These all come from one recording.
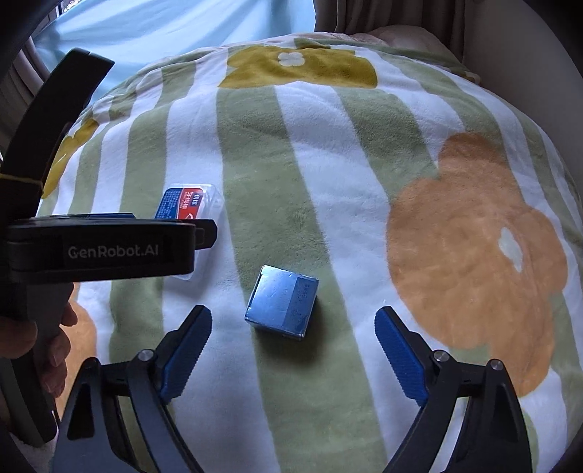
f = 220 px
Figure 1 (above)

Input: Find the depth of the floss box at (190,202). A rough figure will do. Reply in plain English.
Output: 0.16 meters from the camera.
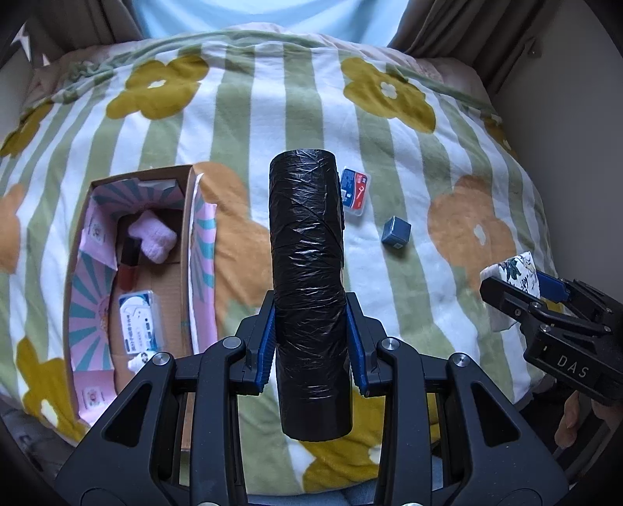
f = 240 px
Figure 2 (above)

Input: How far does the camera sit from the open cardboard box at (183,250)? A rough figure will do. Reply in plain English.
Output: Roughly 0.22 meters.
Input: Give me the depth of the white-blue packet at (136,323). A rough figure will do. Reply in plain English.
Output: It's about 0.23 meters away.
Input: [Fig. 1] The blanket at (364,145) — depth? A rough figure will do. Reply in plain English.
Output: Roughly 0.19 meters.
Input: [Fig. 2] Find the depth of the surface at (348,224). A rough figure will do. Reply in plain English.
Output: Somewhere near 0.39 meters.
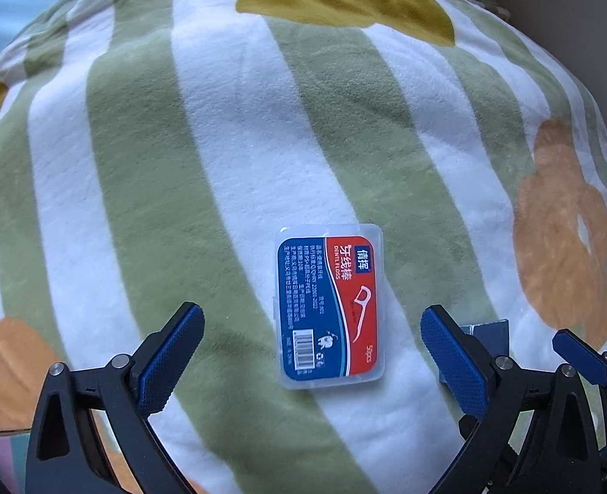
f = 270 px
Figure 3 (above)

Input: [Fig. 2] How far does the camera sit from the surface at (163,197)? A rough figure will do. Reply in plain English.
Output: 0.29 meters.
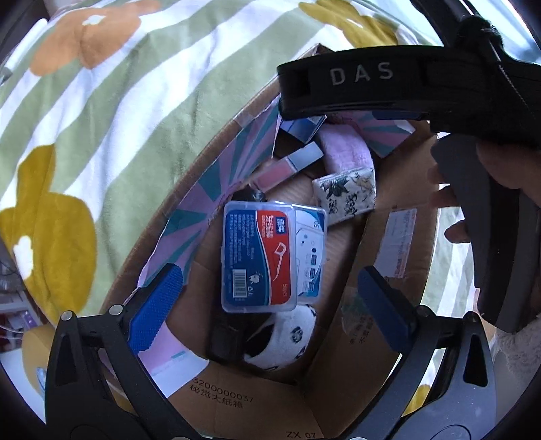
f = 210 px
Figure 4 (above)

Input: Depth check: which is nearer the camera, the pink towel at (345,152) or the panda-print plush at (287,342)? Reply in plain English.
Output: Going with the panda-print plush.
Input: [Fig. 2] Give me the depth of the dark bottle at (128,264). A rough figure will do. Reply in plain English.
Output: 0.25 meters, roughly.
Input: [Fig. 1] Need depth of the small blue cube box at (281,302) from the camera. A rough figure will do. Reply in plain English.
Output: 0.13 meters from the camera.
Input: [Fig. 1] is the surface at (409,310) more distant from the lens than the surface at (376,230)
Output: no
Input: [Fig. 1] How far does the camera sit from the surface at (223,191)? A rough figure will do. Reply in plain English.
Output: It's 0.19 meters away.
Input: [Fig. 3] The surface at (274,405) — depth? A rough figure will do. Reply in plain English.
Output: Its depth is about 0.13 meters.
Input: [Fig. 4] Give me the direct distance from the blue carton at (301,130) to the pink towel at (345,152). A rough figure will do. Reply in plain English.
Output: Around 0.05 meters.
